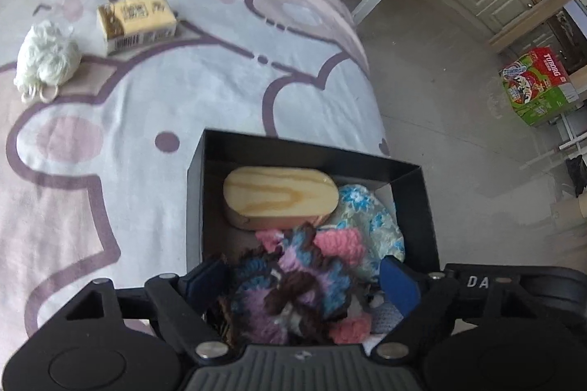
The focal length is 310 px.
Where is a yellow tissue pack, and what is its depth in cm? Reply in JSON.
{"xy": [137, 22], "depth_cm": 22.9}
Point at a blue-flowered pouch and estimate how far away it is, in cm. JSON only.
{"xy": [369, 219], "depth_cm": 27.4}
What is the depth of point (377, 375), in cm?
5.3
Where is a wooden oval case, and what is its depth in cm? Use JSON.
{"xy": [280, 200], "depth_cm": 23.1}
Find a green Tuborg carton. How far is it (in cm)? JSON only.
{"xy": [539, 87], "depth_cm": 114.0}
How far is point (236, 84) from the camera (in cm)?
28.9
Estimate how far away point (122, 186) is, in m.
0.207
